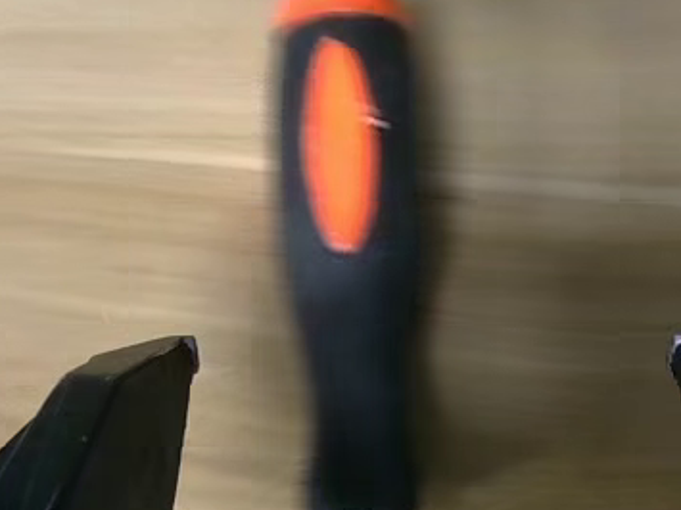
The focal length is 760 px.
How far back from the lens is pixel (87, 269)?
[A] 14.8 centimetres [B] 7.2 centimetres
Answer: A
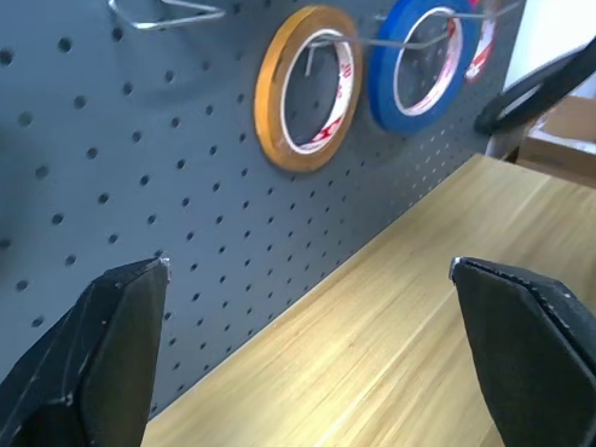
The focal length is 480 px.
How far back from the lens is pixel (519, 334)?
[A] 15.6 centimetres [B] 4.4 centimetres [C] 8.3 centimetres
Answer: C
